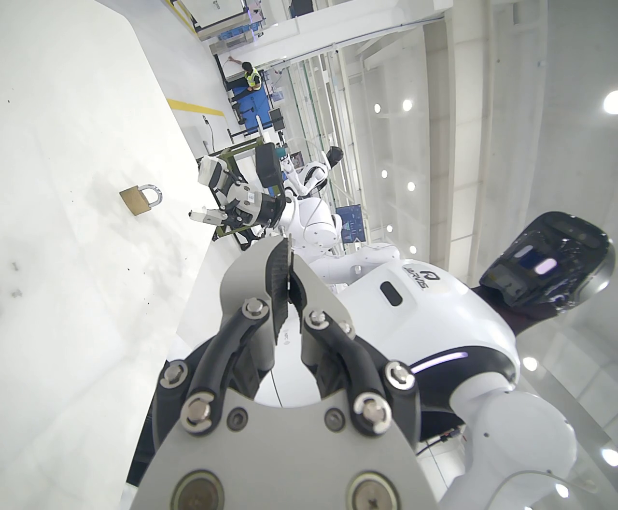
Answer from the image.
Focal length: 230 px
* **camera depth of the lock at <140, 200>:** 384 mm
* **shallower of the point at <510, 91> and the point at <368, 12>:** the point at <510, 91>
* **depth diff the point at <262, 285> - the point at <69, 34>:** -225 mm
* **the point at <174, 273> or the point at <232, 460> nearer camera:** the point at <232, 460>
